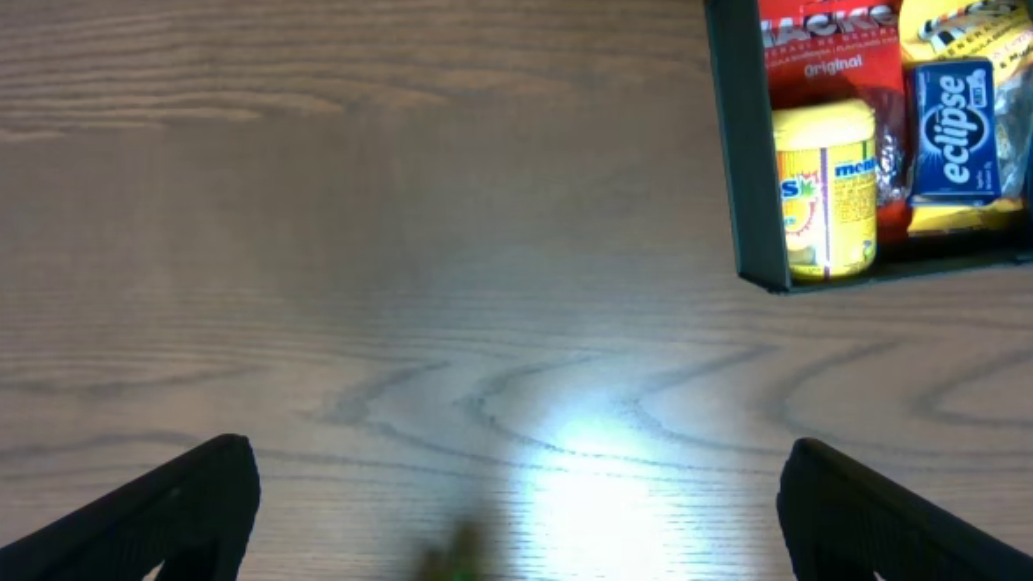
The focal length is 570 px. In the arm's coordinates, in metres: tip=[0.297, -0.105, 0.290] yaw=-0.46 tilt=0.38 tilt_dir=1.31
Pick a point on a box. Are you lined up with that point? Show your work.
Box: at (1002, 250)
Where the gripper would land: (545, 279)
Error right in the image ≈ 0.256 m
Error up in the image ≈ 0.026 m
Image right, in the arm's axes = (cos(yaw), sin(yaw)) = (cos(-0.46), sin(-0.46)) = (0.896, -0.444)
Image up, in the arm's axes = (-sin(yaw), cos(yaw)) = (0.444, 0.896)
Move = error right × image right + error up × image up = 0.256 × (0.896, -0.444) + 0.026 × (0.444, 0.896) = (0.241, -0.090) m
New position = tip + move = (0.297, -0.105) + (0.241, -0.090) = (0.538, -0.195) m
Distance to move = √(0.241² + (-0.090)²) = 0.257 m
Lined up (within 0.02 m)? 0.257 ≥ 0.02, so no
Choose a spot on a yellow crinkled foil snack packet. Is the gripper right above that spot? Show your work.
Yellow crinkled foil snack packet: at (961, 20)
Where the gripper would land: (545, 279)
Error right in the image ≈ 0.230 m
Error up in the image ≈ 0.153 m
Image right, in the arm's axes = (cos(yaw), sin(yaw)) = (cos(-0.46), sin(-0.46)) = (0.896, -0.444)
Image up, in the arm's axes = (-sin(yaw), cos(yaw)) = (0.444, 0.896)
Move = error right × image right + error up × image up = 0.230 × (0.896, -0.444) + 0.153 × (0.444, 0.896) = (0.274, 0.035) m
New position = tip + move = (0.297, -0.105) + (0.274, 0.035) = (0.571, -0.070) m
Distance to move = √(0.274² + 0.035²) = 0.276 m
Lined up (within 0.02 m)? 0.276 ≥ 0.02, so no
